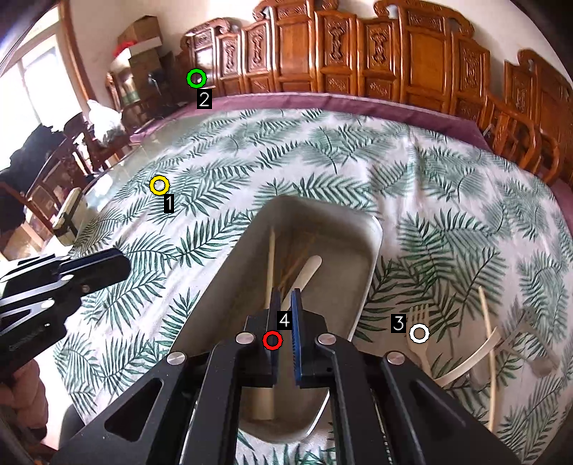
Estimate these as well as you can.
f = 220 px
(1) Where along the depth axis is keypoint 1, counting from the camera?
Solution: I'd estimate 394 mm.
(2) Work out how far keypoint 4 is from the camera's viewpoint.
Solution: Roughly 81 mm from the viewpoint.
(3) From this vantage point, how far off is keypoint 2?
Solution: Approximately 1224 mm.
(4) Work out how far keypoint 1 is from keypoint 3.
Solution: Approximately 492 mm.
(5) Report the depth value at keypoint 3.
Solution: I'd say 169 mm.
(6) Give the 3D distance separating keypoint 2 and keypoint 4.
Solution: Close to 1826 mm.
